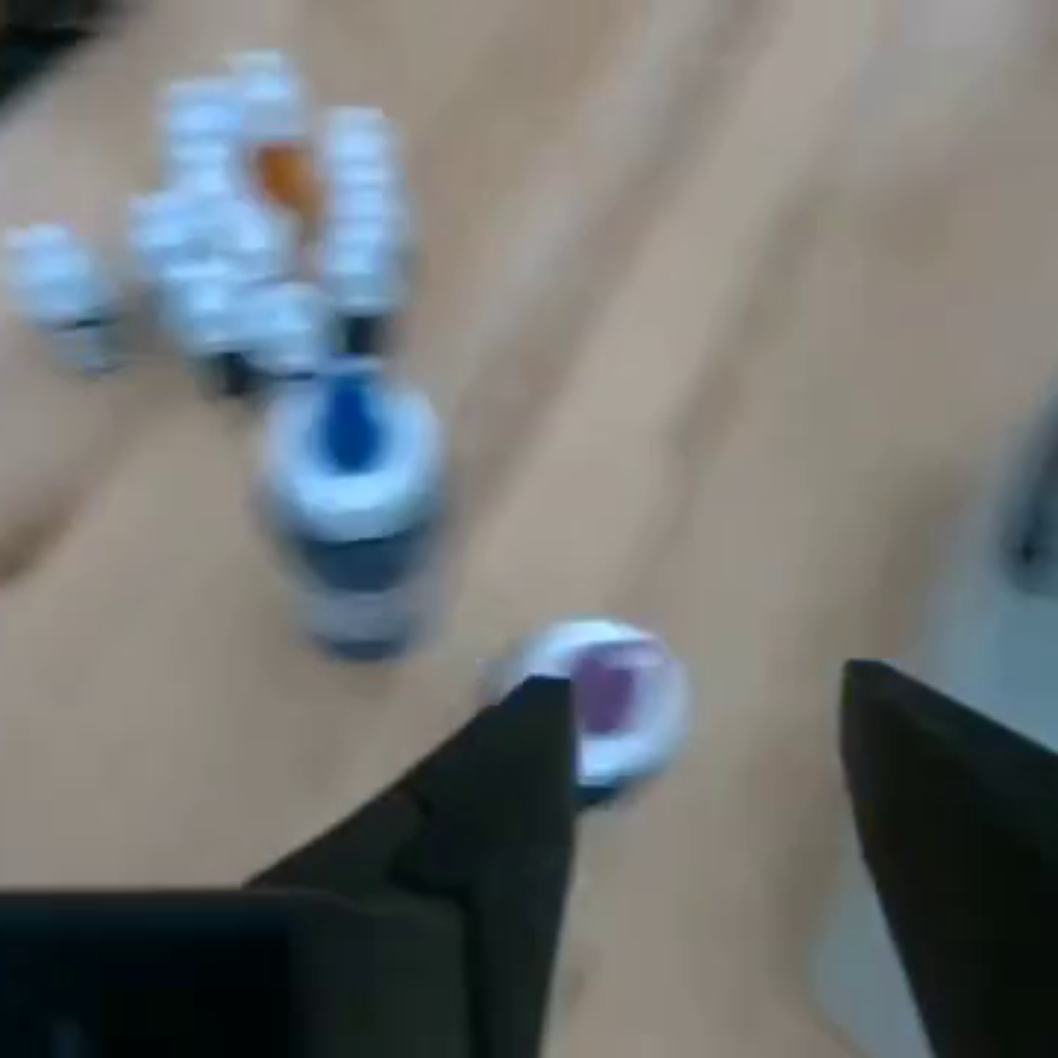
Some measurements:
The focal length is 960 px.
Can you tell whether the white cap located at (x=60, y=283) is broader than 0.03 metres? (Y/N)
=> N.
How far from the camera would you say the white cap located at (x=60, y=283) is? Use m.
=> Approximately 0.228 metres.
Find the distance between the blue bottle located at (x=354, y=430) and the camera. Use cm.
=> Approximately 15.9 centimetres.
